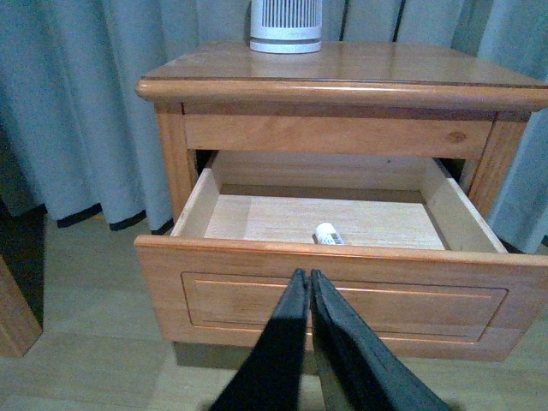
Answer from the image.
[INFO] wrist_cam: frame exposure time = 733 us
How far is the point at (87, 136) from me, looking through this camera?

78.1 centimeters

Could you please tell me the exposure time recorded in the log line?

The recorded exposure time is 733 us.

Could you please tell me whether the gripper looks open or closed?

The gripper looks closed, with its dark tips close together.

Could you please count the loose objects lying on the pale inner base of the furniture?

There is one loose object lying there.

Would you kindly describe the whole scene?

A brown wooden piece of furniture with a wide drawer pulled out stands on a pale floor in front of blue curtains. A white cylinder with a ribbed surface stands on top of it, partly cut off by the upper edge of the photo.

